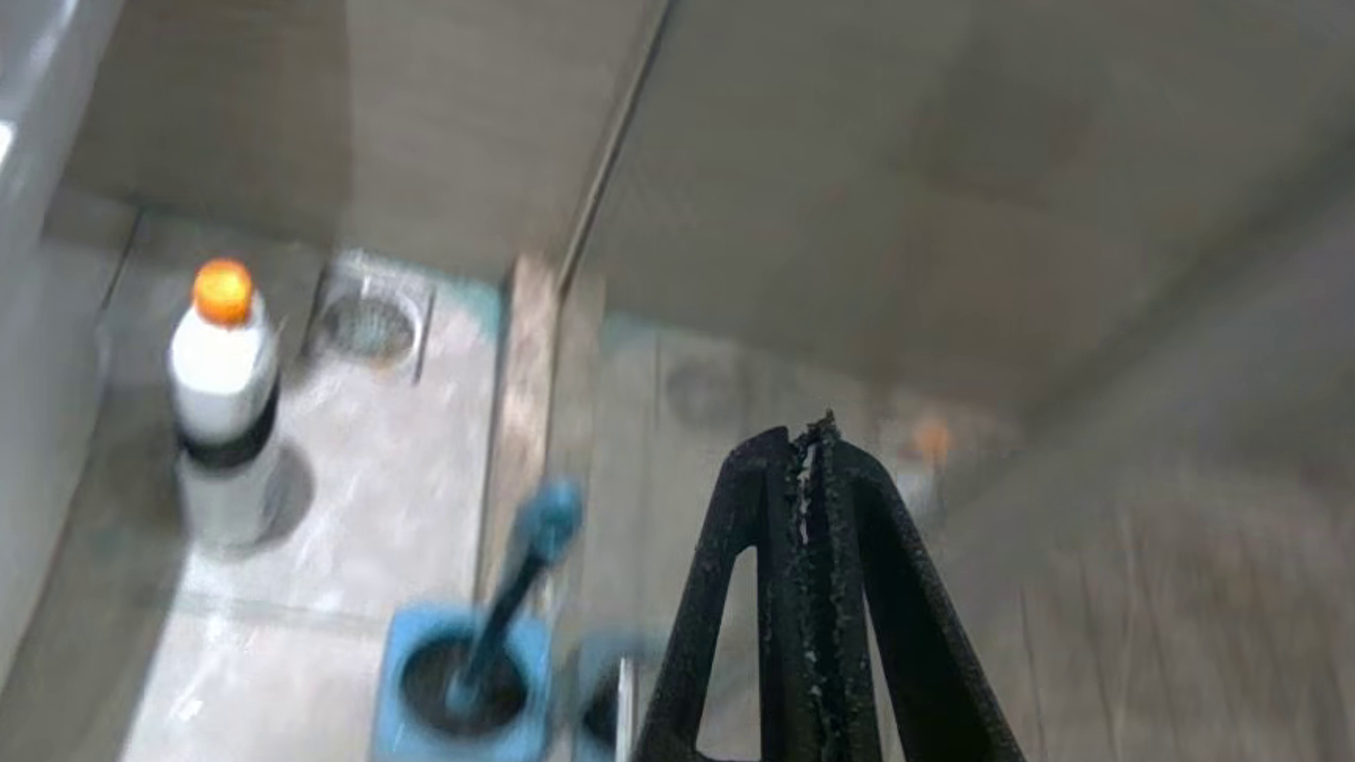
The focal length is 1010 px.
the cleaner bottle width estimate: 6.3 cm
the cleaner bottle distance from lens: 59.7 cm
